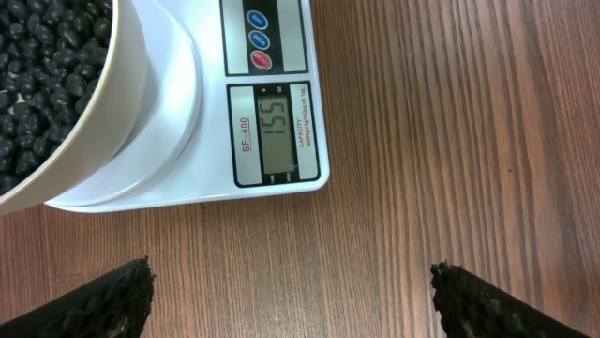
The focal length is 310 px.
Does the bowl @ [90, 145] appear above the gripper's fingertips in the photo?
yes
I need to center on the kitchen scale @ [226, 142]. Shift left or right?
left
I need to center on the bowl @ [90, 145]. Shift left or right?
left
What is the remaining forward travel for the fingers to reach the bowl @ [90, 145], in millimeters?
45
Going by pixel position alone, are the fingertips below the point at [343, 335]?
no
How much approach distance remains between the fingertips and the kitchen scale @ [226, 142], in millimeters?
112
